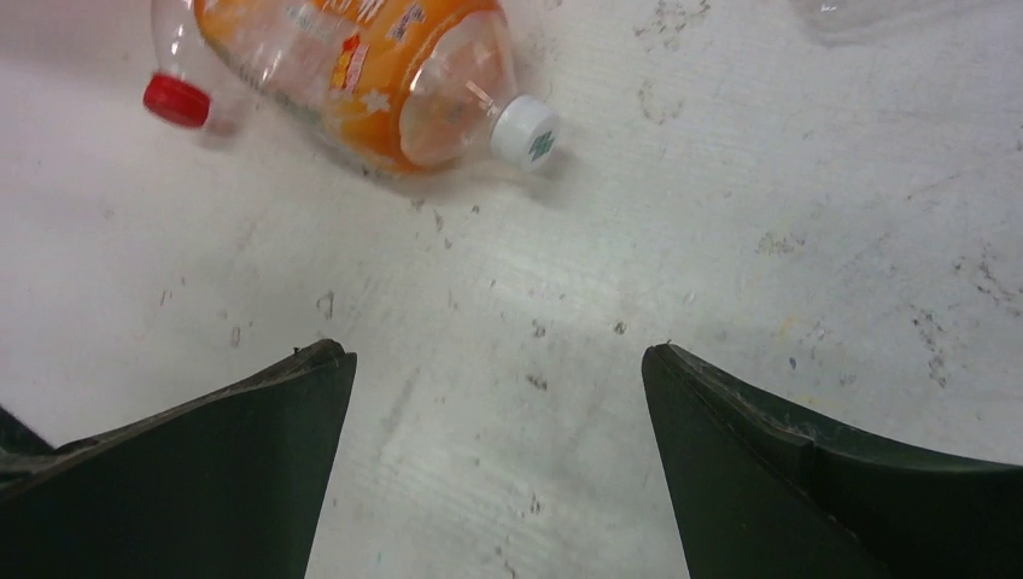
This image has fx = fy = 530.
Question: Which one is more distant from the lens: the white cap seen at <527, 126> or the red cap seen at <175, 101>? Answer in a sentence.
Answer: That would be the red cap.

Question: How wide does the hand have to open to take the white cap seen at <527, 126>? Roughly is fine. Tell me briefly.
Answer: Best guess: 3 cm.

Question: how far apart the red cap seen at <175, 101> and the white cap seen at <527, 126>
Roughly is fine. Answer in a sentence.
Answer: My estimate is 22 cm.

